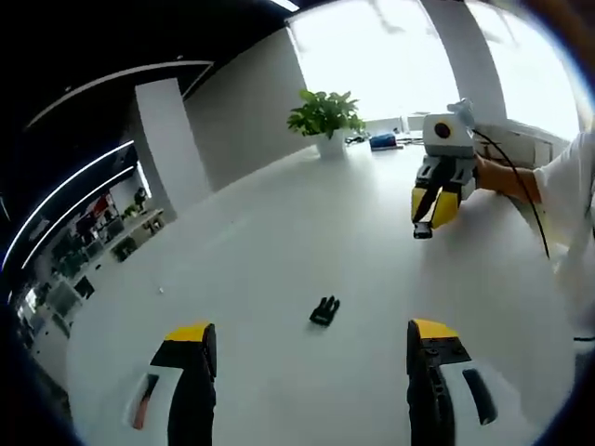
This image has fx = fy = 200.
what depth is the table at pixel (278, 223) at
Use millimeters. 403
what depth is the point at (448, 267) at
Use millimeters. 178
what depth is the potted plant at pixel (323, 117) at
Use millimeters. 793
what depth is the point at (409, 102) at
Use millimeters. 1567
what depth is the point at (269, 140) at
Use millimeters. 2738
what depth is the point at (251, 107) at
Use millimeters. 2517
